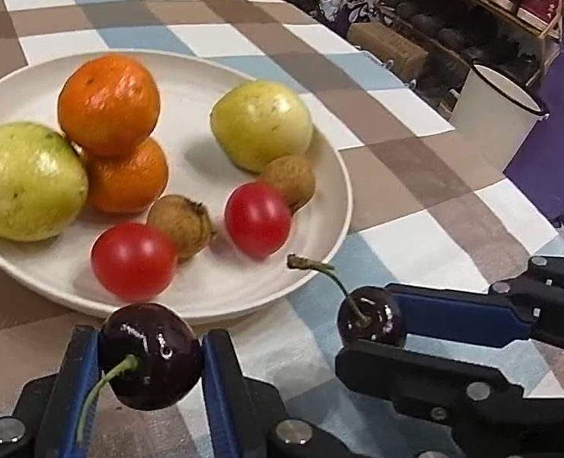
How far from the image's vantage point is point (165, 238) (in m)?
0.194

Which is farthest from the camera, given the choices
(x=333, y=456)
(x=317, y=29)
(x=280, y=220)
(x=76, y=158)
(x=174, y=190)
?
(x=317, y=29)

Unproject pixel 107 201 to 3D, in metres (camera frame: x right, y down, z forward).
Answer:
(-0.082, -0.013, 0.212)

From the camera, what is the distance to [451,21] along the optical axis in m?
1.635

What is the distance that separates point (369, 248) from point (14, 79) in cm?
24.1

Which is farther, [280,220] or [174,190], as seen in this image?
[174,190]

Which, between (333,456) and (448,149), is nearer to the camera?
(333,456)

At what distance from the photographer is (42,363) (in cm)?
16.9

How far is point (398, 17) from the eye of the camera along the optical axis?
5.624ft

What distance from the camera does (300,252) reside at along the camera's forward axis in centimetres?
24.7

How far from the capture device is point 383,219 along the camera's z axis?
0.998 ft

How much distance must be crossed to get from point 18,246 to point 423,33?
1755mm

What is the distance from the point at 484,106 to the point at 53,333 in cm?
135.6

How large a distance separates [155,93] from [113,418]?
0.456ft

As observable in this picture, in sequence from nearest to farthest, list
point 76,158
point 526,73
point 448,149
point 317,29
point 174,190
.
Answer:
point 76,158, point 174,190, point 448,149, point 317,29, point 526,73

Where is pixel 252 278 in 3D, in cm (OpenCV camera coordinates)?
(-1.4, 2.4, 23.0)

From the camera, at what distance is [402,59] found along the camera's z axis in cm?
151.9

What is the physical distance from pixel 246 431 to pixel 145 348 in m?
0.041

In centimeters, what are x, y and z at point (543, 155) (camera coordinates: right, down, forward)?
(86.3, -22.0, 134.0)

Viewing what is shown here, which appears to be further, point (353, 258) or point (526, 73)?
point (526, 73)

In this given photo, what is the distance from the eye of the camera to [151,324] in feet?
0.380

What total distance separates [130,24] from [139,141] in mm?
271

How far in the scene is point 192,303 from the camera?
0.210 meters
